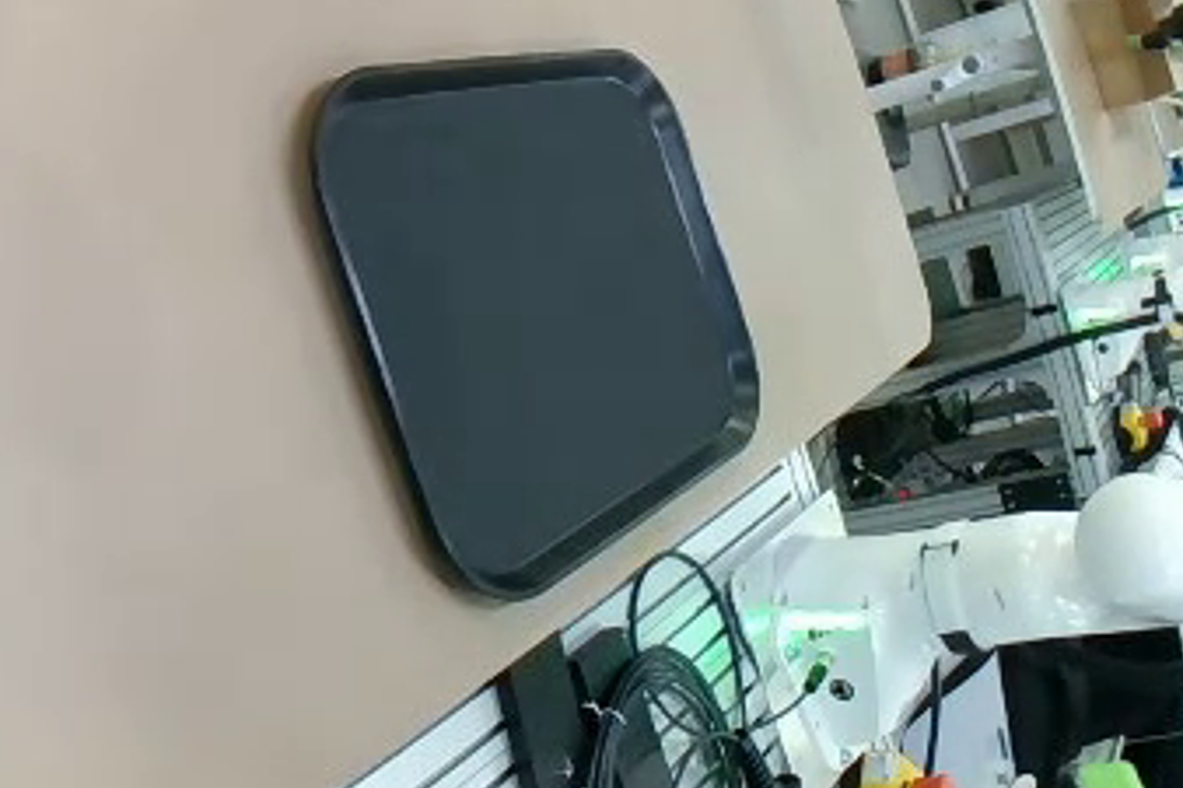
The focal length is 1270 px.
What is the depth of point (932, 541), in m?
1.071
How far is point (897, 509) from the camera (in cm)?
274.3
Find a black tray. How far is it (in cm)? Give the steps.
Position in the image: (512, 201)
Opposite edges: (466, 66), (618, 531)
Size in the image = √((618 − 466)² + (531 − 66)²) = 489 px
Real size ≈ 26.4 cm
Depth = focal length × real size ÷ size in the image = 1270 × 26.4 ÷ 489 = 68.6 cm
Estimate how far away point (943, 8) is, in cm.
423.6
